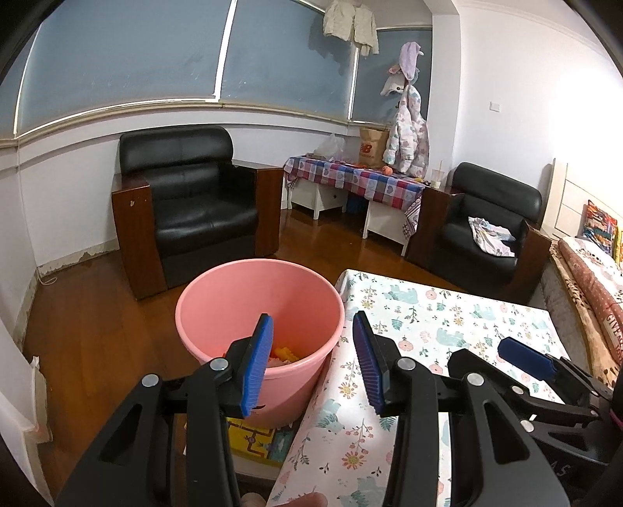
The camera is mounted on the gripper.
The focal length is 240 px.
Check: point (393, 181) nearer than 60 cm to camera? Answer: No.
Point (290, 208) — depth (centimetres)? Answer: 240.1 cm.
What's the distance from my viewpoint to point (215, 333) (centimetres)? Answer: 36.6 cm.
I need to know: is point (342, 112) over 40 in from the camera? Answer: Yes.
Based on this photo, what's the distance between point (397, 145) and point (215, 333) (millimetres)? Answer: 1834 mm.
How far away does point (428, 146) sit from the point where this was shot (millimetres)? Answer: 1683 mm.
